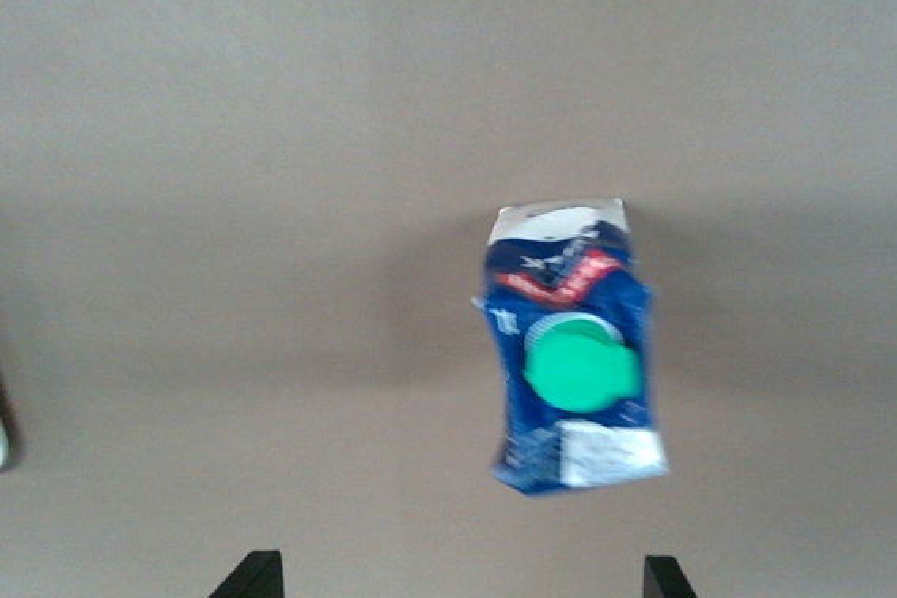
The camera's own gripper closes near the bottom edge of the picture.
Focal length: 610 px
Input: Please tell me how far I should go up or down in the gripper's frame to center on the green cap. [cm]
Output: up by 4.7
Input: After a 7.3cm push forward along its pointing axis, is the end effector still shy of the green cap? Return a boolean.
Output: false
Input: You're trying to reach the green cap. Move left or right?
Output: right
